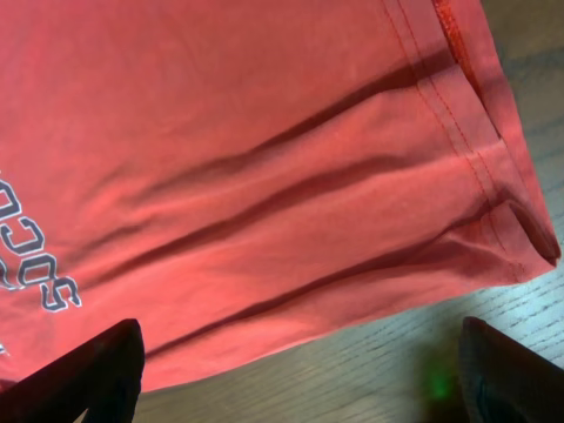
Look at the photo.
<question>I'm trying to tell which is farther from the camera, the spot at 147,162 or the spot at 259,71.</question>
<answer>spot at 147,162</answer>
<question>Range to the spot at 430,316? In centimeters, please. Number only.</question>
<answer>23.4</answer>
<question>What's the z-distance of the spot at 366,243 from the camera? In centimeters, please. Number only.</question>
<answer>22.6</answer>
<question>Taking depth into account, what's the distance between the spot at 259,71 and the spot at 454,389? In centimeters, please. Number only.</question>
<answer>23.6</answer>
<question>From this vantage point, how far off is the spot at 8,29? In centimeters, please. Number only.</question>
<answer>25.0</answer>
